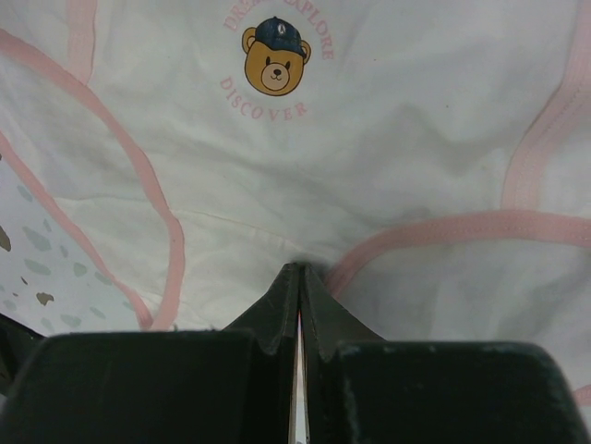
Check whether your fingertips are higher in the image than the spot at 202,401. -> yes
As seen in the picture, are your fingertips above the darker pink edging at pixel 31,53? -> no
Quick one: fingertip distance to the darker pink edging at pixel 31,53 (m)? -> approx 0.139 metres
